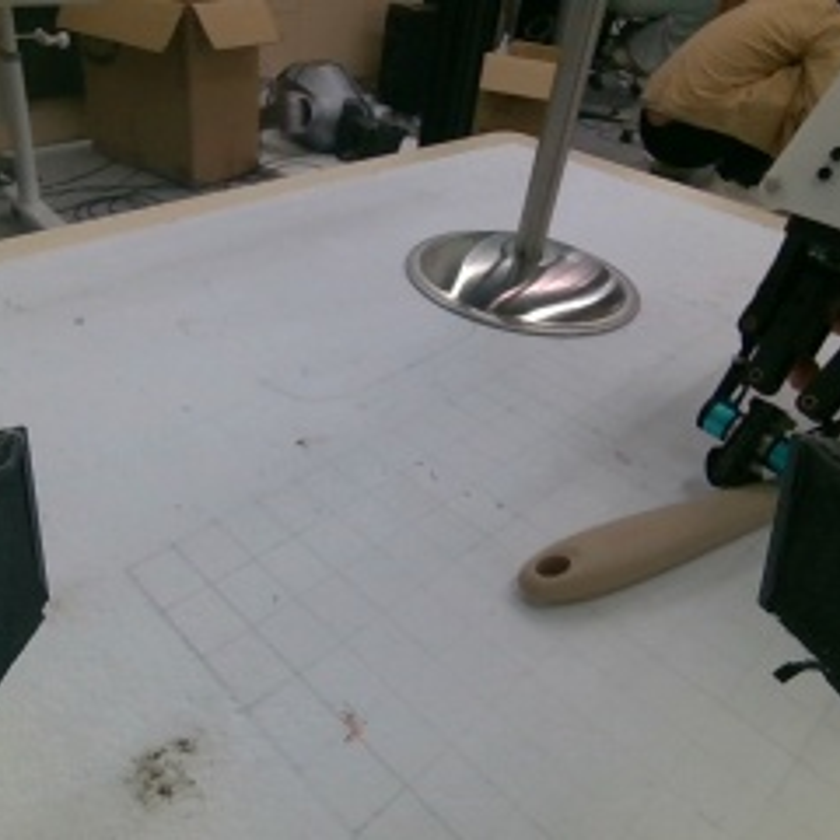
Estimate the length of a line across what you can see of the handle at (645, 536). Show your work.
True size ≈ 2.1 cm
Endpoints: (639, 516), (658, 572)
Size in pixels = √((658 - 639)² + (572 - 516)²) = 59 px
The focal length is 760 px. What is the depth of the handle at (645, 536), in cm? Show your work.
Distance = focal length × true size / size in pixels = 760 × 2.1 / 59 = 27.1 cm
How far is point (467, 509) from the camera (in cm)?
31.0
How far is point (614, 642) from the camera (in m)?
0.260
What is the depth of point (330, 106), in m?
2.689
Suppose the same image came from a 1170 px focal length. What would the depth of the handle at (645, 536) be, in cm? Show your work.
Distance = focal length × true size / size in pixels = 1170 × 2.1 / 59 = 41.6 cm
